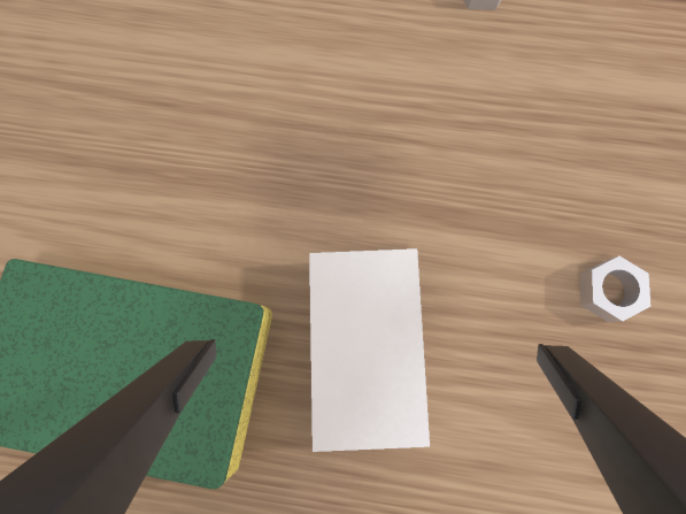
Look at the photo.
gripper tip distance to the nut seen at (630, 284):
17.4cm
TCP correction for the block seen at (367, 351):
left 0.4cm, then down 5.0cm
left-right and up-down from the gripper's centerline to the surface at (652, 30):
right 14.8cm, then up 8.8cm
